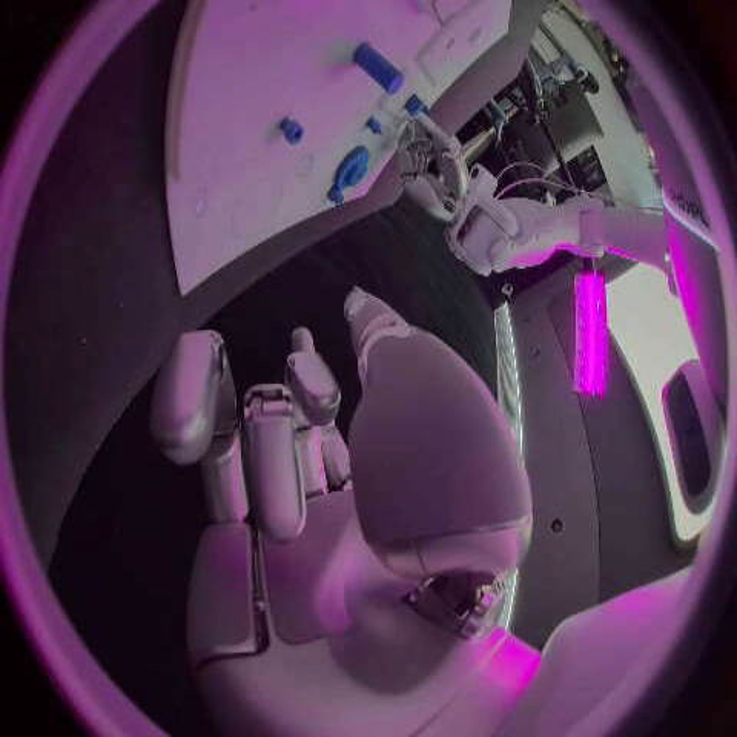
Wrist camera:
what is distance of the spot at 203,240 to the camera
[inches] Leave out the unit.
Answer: 5.2
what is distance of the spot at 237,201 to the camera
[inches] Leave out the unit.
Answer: 5.4
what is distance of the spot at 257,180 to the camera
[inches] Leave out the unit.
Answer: 5.4
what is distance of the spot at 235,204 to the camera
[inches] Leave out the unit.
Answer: 5.4
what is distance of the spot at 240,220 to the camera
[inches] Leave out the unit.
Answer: 6.2
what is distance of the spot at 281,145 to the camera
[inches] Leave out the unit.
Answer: 5.0
